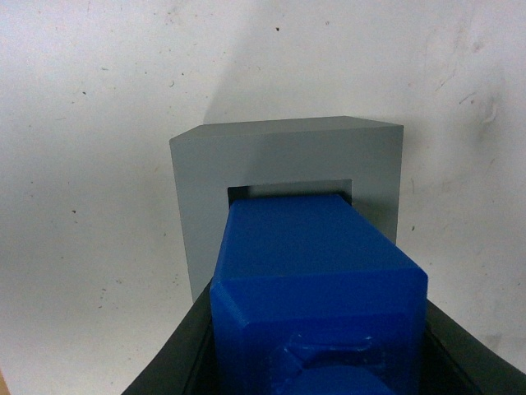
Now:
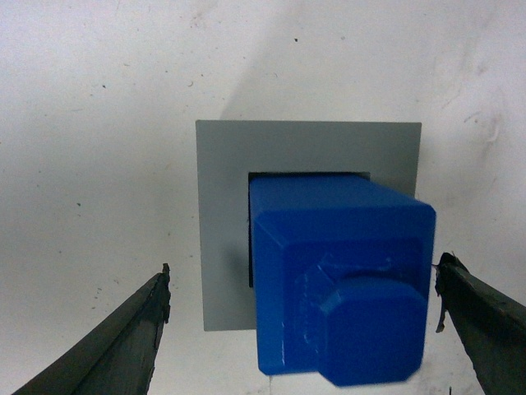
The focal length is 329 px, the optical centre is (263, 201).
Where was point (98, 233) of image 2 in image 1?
[95, 237]
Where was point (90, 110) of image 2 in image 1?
[74, 118]
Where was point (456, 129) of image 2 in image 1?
[451, 112]
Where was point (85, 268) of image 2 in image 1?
[87, 271]
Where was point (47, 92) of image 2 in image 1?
[28, 103]
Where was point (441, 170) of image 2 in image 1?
[436, 155]
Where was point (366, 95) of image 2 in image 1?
[354, 82]
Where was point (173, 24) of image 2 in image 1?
[147, 22]
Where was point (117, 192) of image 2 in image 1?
[109, 198]
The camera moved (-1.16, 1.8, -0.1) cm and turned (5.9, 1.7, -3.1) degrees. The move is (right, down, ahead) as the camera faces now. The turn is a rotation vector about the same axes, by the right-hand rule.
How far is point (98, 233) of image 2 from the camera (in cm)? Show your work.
Match in image 1: (95, 237)
Lens distortion: small
Without the rotation = (95, 237) rotated by (-5.9, -1.7, 3.1) degrees = (77, 263)
Parallax in y = 263 - 233 = 30 px
Pixels from centre = 263 - 201 = 62 px
Depth = (focal length × move down - pixels from centre × move ahead) / parallax = (329 × 1.8 - 62 × (-0.1)) / 30 = (592.2 - (-6.2)) / 30 = 598.4 / 30 = 19.9 cm
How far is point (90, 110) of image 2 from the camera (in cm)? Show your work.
Match in image 1: (74, 118)
Lens distortion: small
Without the rotation = (74, 118) rotated by (-5.9, -1.7, 3.1) degrees = (69, 142)
Parallax in y = 142 - 110 = 32 px
Pixels from centre = 142 - 201 = -59 px
Depth = (focal length × move down - pixels from centre × move ahead) / parallax = (329 × 1.8 - (-59) × (-0.1)) / 32 = (592.2 - 5.9) / 32 = 586.3 / 32 = 18.3 cm
